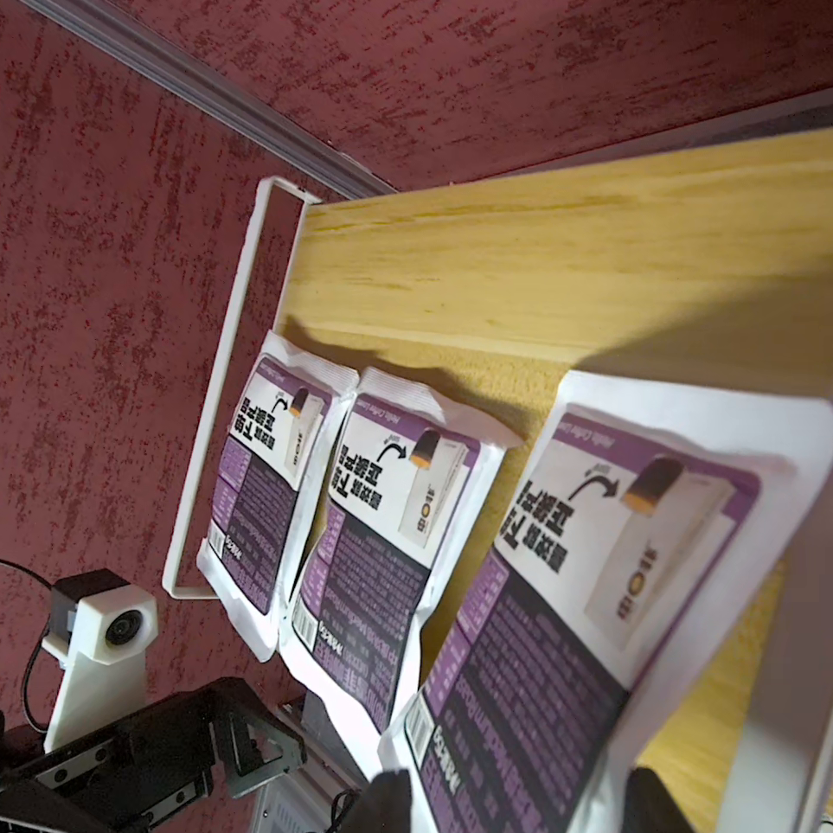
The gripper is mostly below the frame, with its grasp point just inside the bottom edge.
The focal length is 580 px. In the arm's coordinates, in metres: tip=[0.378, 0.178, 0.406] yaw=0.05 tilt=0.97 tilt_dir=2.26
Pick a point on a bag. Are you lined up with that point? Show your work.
Bag: pixel (667, 493)
Where the gripper would land if lowered vertically: (532, 798)
Gap right in the image: about 0.023 m
Gap up in the image: about 0.048 m
Image right, in the arm's axes = (cos(yaw), sin(yaw)) = (cos(0.05), sin(0.05)) = (0.999, 0.050)
Image up, in the arm's axes = (-sin(yaw), cos(yaw)) = (-0.050, 0.999)
Move = gap right * image right + gap up * image up = 0.023 * (0.999, 0.050) + 0.048 * (-0.050, 0.999) = (0.021, 0.049) m
Goal = tip + move = (0.378, 0.178) + (0.021, 0.049) = (0.399, 0.227) m
Distance to move = sqrt(0.021^2 + 0.049^2) = 0.053 m
Lined up (within 0.02 m)? 0.053 >= 0.02, so no
